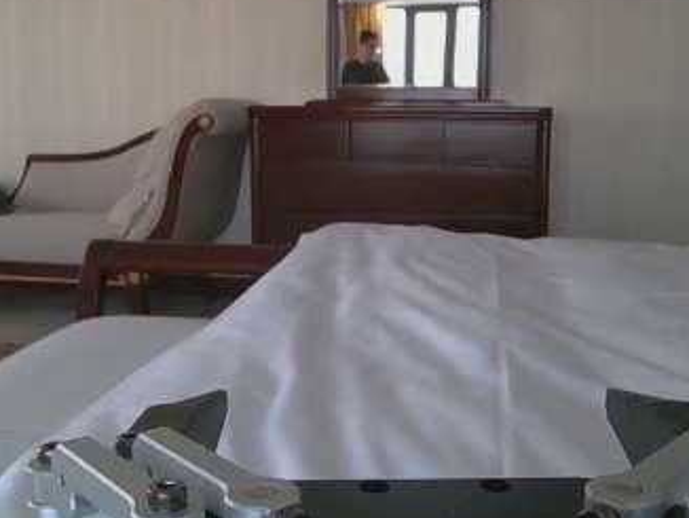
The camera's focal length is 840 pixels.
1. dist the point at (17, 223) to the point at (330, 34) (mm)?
1487 mm
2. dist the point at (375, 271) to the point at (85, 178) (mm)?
2716 mm
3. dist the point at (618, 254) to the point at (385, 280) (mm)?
455 mm
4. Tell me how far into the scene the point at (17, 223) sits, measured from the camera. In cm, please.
It's about 334 cm away.
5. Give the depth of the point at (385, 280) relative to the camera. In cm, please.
The point at (385, 280) sits about 123 cm away.
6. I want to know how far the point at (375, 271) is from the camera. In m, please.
I'd say 1.30 m.
